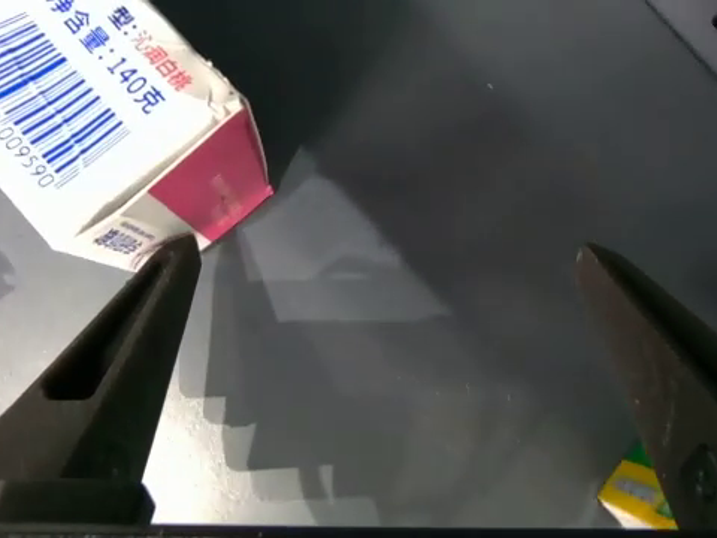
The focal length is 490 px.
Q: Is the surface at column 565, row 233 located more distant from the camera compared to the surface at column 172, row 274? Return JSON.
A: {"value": true}
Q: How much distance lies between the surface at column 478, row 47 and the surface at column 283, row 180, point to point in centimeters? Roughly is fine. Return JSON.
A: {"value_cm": 8}
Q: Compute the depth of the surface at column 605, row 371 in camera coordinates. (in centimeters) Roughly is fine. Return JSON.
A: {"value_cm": 16}
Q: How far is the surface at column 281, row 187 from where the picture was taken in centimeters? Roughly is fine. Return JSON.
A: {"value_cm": 15}
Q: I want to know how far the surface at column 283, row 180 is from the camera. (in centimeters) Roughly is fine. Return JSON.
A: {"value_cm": 15}
